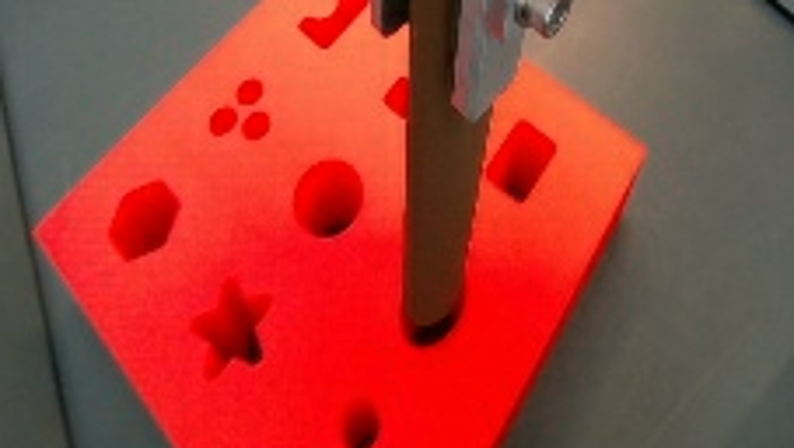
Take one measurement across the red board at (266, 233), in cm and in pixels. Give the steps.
Physical span ≈ 23.2 cm
Opposite edges: (126, 137), (515, 405)
Span in pixels = √((515 - 126)² + (405 - 137)²) = 472 px
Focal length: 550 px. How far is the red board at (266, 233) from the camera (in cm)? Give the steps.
Distance from the camera = focal length × physical span / span in pixels = 550 × 23.2 / 472 = 27.0 cm
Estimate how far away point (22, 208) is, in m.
0.35
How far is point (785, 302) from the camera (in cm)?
29.7
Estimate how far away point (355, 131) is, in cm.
30.1
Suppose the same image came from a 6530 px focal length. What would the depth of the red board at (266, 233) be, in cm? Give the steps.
Distance from the camera = focal length × physical span / span in pixels = 6530 × 23.2 / 472 = 321.0 cm
